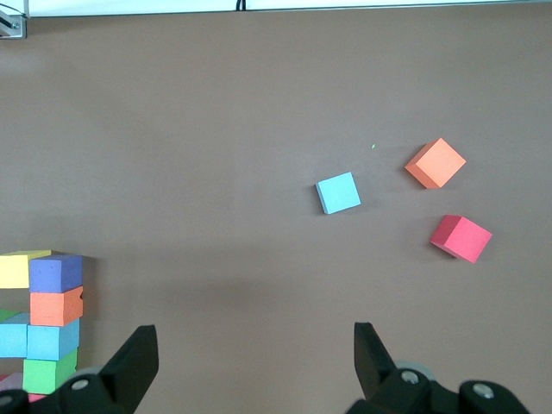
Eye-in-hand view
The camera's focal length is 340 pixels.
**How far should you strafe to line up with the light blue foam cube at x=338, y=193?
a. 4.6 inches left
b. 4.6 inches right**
b

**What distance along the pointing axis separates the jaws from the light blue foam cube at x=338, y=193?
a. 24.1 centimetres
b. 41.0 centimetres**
b

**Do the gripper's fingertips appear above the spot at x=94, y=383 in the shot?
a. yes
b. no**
a

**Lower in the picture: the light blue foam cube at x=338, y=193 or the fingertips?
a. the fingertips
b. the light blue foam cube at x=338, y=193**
a

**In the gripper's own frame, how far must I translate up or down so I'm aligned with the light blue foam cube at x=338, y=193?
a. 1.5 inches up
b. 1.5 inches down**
a

